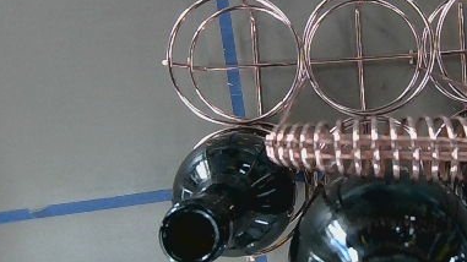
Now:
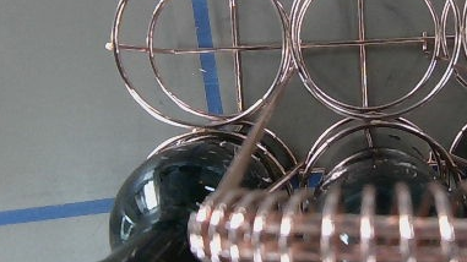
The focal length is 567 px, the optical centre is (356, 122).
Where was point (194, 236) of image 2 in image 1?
[267, 145]
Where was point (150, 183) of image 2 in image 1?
[200, 163]
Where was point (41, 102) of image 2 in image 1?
[96, 112]
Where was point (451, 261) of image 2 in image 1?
[395, 151]
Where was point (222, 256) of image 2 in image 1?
[282, 153]
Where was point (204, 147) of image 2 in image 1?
[239, 135]
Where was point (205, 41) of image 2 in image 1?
[231, 59]
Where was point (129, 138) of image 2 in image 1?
[168, 141]
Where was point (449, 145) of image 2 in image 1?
hidden
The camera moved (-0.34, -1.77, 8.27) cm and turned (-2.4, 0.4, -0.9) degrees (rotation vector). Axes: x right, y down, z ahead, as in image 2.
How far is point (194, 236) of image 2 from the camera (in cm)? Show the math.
Same point in image 1: (267, 145)
Lens distortion: small
Corrected for the turn = (267, 145) rotated by (2.4, -0.4, 0.9) degrees = (263, 120)
Disparity in y = 120 - 236 = -116 px
Pixels from centre = 120 - 122 = -2 px
Depth = (focal length * move down - pixels from centre * move ahead) / disparity = (567 * (-1.77) - (-2) * 8.27) / (-116) = (-1003.59 - (-16.54)) / (-116) = -987.05 / (-116) = 8.5 cm
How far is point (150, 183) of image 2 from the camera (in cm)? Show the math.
Same point in image 1: (200, 163)
Lens distortion: small
Corrected for the turn = (200, 163) rotated by (2.4, -0.4, 0.9) degrees = (196, 137)
Disparity in x = 196 - 150 = 46 px
Pixels from centre = 196 - 356 = -160 px
Depth = (focal length * move right - pixels from centre * move ahead) / disparity = (567 * (-0.34) - (-160) * 8.27) / 46 = (-192.78 - (-1323.2)) / 46 = 1130.42 / 46 = 24.6 cm
